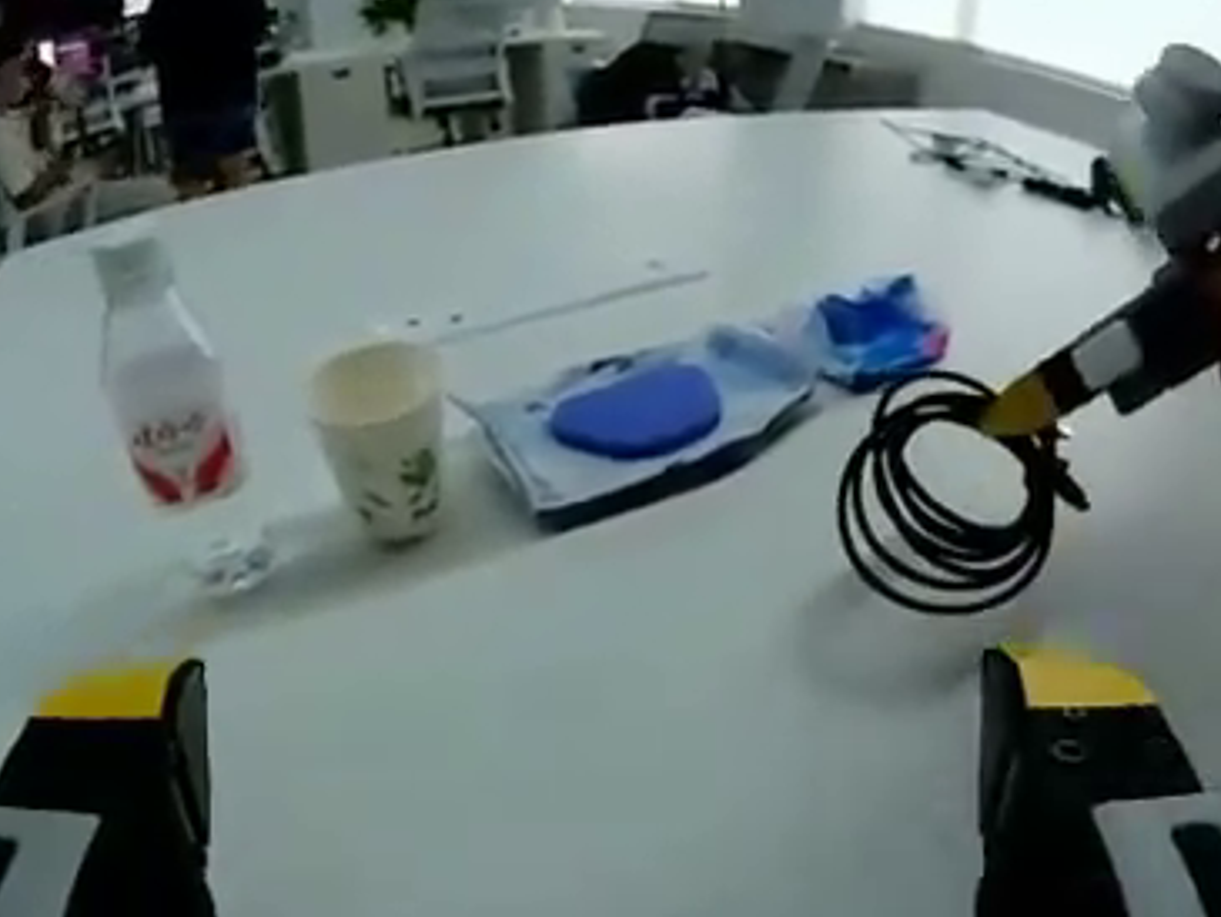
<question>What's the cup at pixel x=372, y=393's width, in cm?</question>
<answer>5.4 cm</answer>
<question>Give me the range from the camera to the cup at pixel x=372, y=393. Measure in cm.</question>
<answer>34.9 cm</answer>
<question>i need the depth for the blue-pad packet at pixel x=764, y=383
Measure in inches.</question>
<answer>17.5 in</answer>
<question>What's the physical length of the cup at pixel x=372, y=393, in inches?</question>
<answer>3.9 in</answer>
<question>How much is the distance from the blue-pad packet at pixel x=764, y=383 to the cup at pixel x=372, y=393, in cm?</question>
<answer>24.4 cm</answer>
